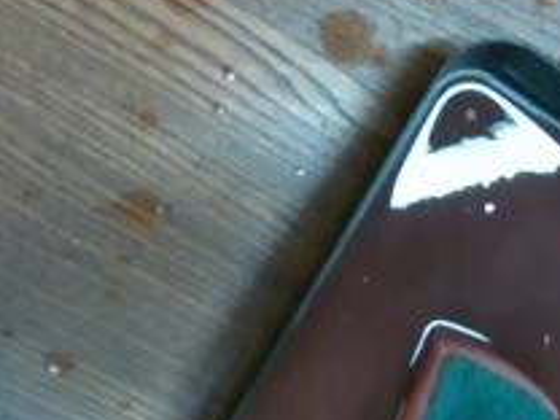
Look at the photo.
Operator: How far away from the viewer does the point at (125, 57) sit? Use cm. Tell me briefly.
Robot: The point at (125, 57) has a depth from the camera of 31.7 cm.
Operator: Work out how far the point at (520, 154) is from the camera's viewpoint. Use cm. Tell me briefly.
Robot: The point at (520, 154) appears at a camera distance of 32.4 cm.
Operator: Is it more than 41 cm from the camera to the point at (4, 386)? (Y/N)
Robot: N
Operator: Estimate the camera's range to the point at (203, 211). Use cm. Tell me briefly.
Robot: From where the picture was taken, the point at (203, 211) is about 32.2 cm away.
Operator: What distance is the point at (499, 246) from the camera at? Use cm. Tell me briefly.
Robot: The point at (499, 246) sits 32.7 cm from the camera.
